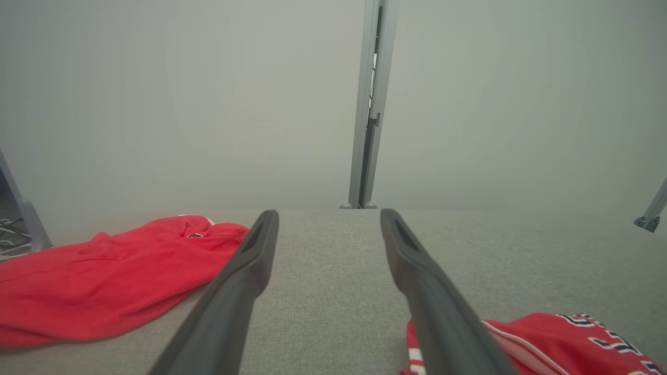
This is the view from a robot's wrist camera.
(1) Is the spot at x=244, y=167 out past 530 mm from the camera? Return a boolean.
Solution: True
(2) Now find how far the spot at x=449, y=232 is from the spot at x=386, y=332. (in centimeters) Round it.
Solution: 22 cm.
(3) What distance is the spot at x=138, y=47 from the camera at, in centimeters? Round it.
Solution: 56 cm.
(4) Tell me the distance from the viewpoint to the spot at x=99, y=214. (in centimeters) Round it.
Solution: 73 cm.
